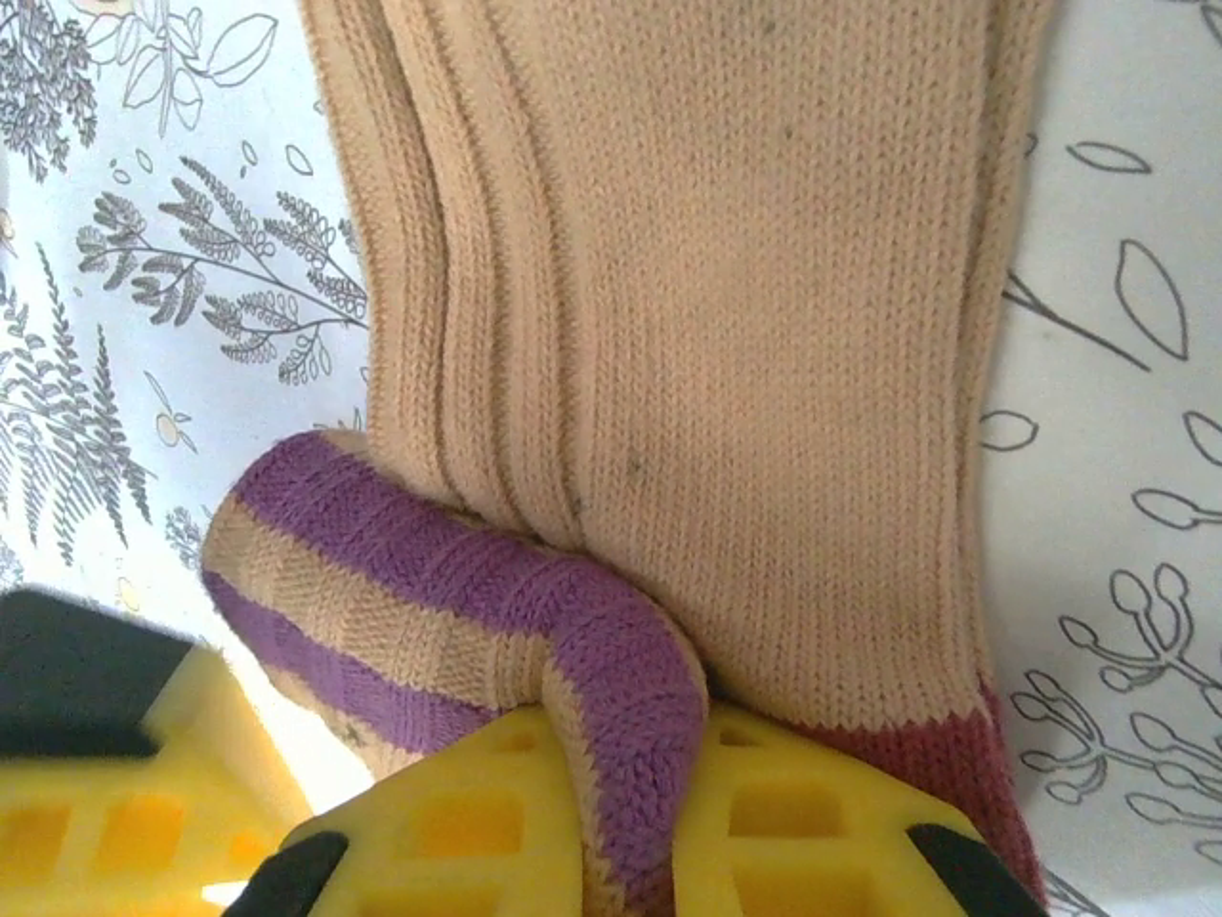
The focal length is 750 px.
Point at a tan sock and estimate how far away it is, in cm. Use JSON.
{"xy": [684, 249], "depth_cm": 8.1}
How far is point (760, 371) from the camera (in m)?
0.08
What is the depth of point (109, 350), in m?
0.17
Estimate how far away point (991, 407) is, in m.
0.08
